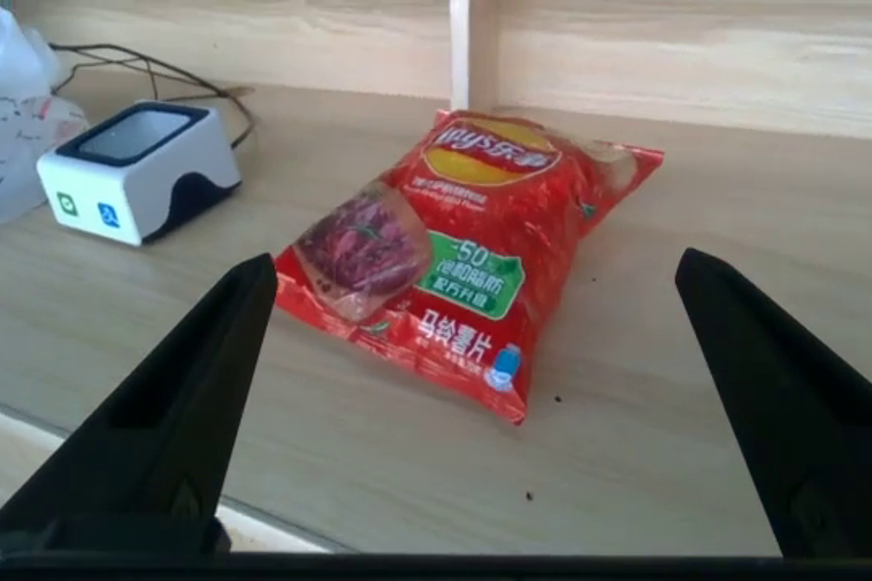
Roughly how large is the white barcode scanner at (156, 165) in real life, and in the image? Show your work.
Actual span ≈ 14.7 cm
Edges: (57, 221), (222, 129)
Apparent span = sqrt((222 - 57)^2 + (221 - 129)^2) = 189 px
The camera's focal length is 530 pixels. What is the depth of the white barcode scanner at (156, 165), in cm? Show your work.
Distance from the camera = focal length * actual span / apparent span = 530 * 14.7 / 189 = 41.2 cm
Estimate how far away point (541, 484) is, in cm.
22.3
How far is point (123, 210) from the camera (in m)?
0.38
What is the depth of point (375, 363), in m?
0.29
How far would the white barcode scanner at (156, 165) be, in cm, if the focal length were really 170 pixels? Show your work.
Distance from the camera = focal length * actual span / apparent span = 170 * 14.7 / 189 = 13.2 cm
